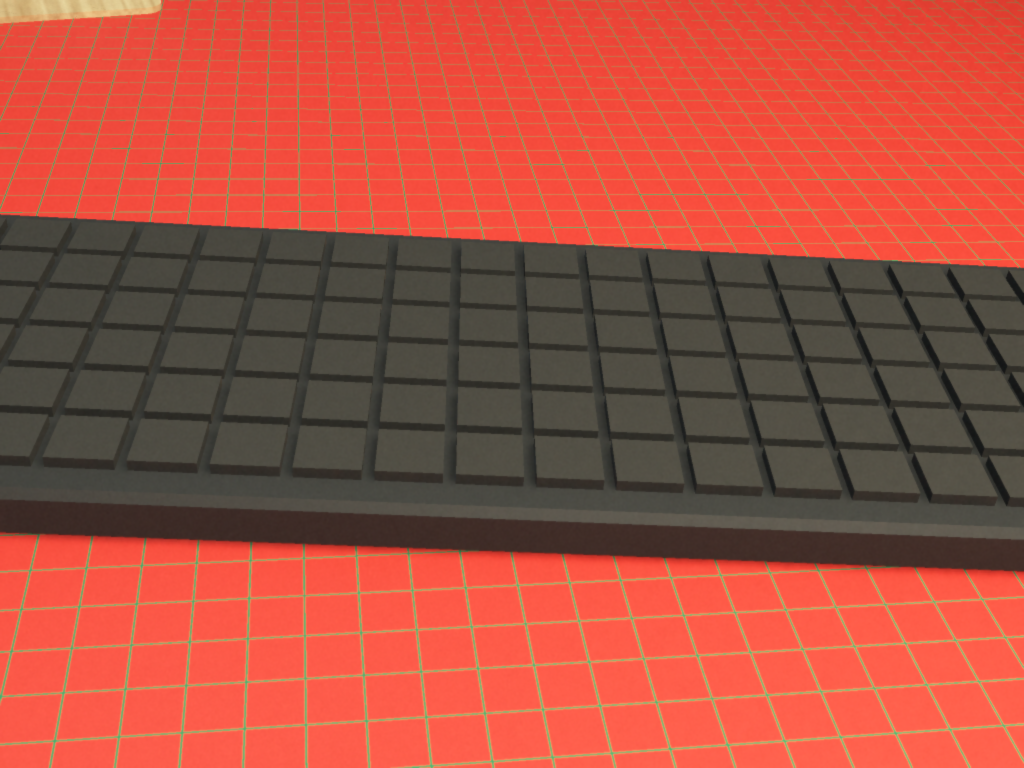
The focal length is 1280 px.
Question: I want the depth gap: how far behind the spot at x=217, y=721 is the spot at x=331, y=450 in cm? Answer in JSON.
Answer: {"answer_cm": 4.6}

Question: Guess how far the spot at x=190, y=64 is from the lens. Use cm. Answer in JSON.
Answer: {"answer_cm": 52.9}

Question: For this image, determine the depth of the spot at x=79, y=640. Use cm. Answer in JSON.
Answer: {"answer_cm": 27.1}

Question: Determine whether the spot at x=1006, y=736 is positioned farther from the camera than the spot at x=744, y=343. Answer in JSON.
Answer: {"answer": false}

